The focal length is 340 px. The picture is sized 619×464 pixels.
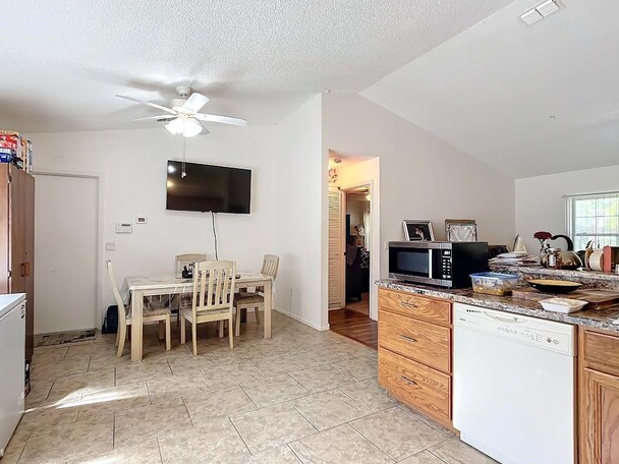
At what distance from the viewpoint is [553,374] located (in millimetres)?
1565

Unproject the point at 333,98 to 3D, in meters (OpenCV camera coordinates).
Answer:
(0.32, -1.81, 4.55)

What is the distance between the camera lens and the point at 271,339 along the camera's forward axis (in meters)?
4.02

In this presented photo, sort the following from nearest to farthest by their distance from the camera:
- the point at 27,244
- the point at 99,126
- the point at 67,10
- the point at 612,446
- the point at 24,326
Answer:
the point at 612,446
the point at 67,10
the point at 24,326
the point at 27,244
the point at 99,126

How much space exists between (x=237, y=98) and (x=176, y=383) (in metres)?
3.11

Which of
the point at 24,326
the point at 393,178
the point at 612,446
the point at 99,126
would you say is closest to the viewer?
the point at 612,446

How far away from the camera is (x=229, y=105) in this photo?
4278 millimetres

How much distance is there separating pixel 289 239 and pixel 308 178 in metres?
1.03

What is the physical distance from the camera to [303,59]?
10.5ft

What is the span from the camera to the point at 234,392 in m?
2.66

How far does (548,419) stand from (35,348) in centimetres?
453

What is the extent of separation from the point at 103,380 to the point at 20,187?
1718 millimetres

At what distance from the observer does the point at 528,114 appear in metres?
4.42

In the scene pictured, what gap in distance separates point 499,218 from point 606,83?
3084 millimetres

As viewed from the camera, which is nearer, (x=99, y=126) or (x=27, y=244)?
(x=27, y=244)

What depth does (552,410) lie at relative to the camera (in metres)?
1.57

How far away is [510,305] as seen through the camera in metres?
1.73

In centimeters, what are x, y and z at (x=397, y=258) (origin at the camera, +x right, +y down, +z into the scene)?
(68, 21, 262)

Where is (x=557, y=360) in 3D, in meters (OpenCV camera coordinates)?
(1.12, 0.58, 1.55)

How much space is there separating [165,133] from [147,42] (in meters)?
2.55

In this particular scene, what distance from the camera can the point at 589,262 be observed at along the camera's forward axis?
87.5 inches

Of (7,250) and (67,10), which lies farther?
(7,250)
